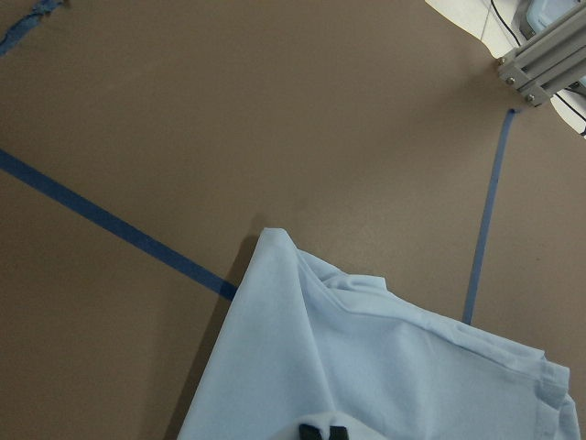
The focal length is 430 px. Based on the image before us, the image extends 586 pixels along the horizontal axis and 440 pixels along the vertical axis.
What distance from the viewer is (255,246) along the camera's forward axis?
0.301m

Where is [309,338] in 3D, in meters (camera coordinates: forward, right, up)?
(0.292, 0.011, -0.080)

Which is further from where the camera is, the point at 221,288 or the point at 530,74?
the point at 530,74

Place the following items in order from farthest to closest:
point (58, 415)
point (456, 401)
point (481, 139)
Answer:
point (481, 139) > point (456, 401) > point (58, 415)

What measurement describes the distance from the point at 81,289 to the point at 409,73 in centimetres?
35.8

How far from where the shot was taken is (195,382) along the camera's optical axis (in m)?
0.257

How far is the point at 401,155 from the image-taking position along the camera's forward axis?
0.391m

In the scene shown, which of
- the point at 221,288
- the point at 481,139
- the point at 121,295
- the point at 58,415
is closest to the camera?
the point at 58,415

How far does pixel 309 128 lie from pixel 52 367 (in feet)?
0.810

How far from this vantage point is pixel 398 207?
371 millimetres

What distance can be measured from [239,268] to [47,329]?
4.62 inches

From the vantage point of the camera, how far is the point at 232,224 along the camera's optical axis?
298mm

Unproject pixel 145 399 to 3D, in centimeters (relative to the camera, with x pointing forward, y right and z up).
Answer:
(24.3, -8.5, -10.1)

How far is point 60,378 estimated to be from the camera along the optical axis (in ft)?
0.751

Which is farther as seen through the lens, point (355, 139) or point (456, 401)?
point (355, 139)

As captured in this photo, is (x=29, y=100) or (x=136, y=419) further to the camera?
(x=29, y=100)

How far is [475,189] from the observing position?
0.421 m

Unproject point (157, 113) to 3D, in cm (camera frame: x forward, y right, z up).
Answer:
(30.1, -9.6, 7.7)

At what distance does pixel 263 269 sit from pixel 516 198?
301 mm

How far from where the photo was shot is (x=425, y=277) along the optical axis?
359 mm

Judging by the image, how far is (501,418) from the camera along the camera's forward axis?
1.138 feet

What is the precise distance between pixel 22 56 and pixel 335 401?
1.005 ft

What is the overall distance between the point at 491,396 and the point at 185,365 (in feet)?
0.828
